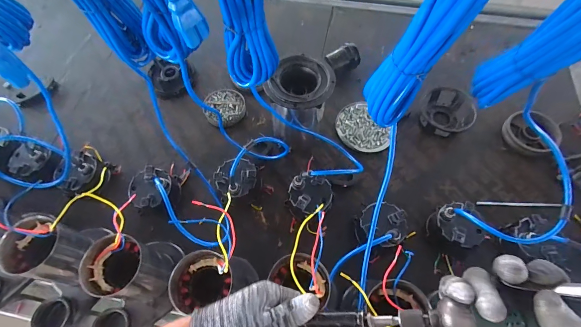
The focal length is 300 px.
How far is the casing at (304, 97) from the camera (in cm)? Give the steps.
Opposite edges: (286, 57), (286, 140)
Real span ≈ 18.7 cm
Span in pixels = 140 − 57 = 83 px
Depth = focal length × real span ÷ span in pixels = 300 × 18.7 ÷ 83 = 67.6 cm
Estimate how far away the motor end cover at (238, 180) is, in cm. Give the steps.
Opposite edges: (212, 178), (257, 178)
Real span ≈ 9.4 cm
Span in pixels = 257 − 212 = 45 px
Depth = focal length × real span ÷ span in pixels = 300 × 9.4 ÷ 45 = 62.7 cm
